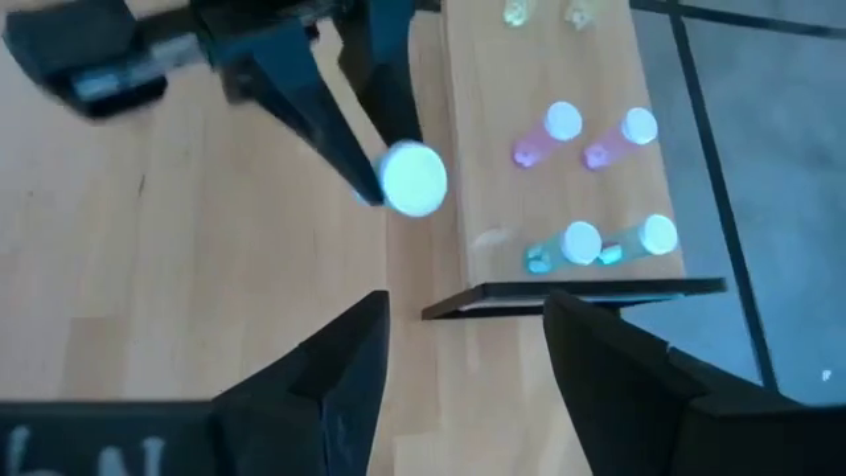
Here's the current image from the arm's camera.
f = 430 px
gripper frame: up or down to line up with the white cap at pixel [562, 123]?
Up.
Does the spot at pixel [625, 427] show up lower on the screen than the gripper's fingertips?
Yes.
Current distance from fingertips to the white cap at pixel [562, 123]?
22.9 centimeters.
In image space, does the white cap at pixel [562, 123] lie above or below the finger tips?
Above.
